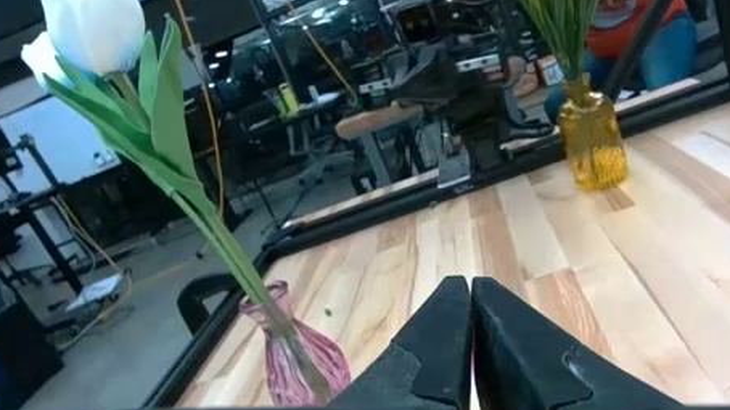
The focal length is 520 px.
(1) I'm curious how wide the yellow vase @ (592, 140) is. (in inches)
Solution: 2.4 in
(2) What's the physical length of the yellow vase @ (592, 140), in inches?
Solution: 4.9 in
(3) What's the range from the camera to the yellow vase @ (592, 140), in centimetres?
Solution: 58.3 cm
